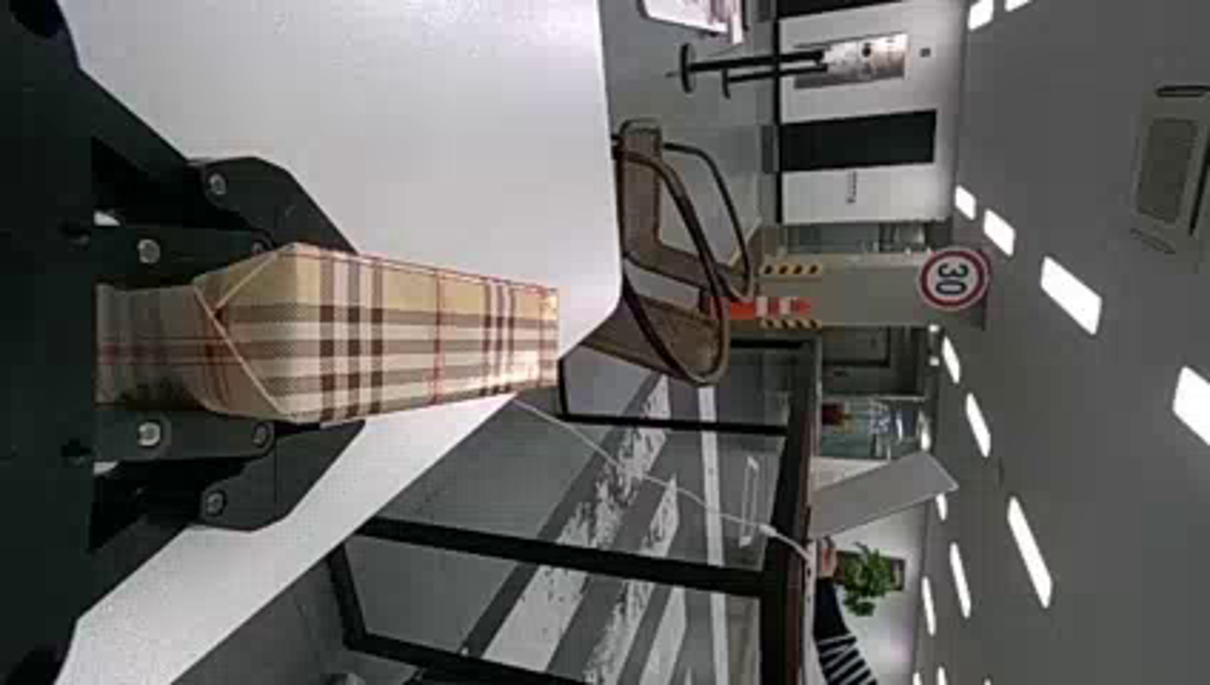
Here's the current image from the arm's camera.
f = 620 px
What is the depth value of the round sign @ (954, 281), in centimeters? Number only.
434.3

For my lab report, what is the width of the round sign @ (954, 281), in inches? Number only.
17.9

